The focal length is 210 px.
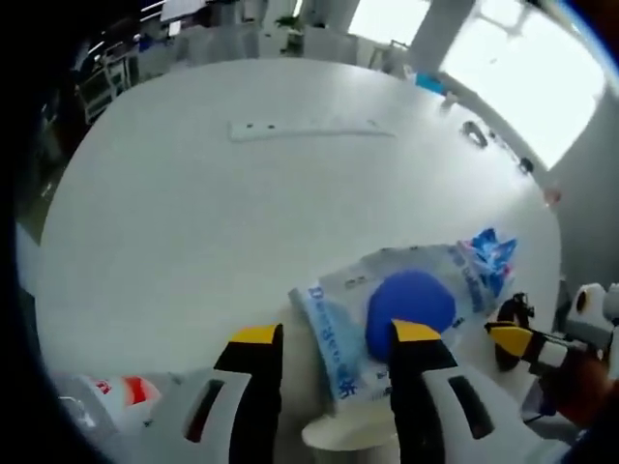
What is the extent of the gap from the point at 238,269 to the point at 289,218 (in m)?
0.071

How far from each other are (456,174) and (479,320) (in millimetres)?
296

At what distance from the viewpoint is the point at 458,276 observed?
200 mm

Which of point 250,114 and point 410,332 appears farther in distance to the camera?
point 250,114

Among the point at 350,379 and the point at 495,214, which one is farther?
the point at 495,214

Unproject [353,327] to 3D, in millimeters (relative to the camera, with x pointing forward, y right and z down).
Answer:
(151, 19, 70)

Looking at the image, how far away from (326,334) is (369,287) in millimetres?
58

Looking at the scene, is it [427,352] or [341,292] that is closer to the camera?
[427,352]

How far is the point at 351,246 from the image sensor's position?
0.202 m

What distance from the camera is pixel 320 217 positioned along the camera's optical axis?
211 mm

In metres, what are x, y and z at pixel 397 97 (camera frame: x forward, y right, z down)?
(0.533, 0.224, -0.466)

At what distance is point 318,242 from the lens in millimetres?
196

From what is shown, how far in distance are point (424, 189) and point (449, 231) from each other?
0.248ft

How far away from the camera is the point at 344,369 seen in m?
0.130

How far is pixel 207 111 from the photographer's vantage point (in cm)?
26.6

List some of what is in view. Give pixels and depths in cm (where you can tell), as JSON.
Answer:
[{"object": "white desk", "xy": [193, 193], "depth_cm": 18.5}, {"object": "small white cup", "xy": [348, 435]}, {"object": "long pale strip", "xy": [309, 128], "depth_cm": 29.1}]

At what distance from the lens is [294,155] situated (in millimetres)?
249

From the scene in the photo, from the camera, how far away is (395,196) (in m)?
0.257
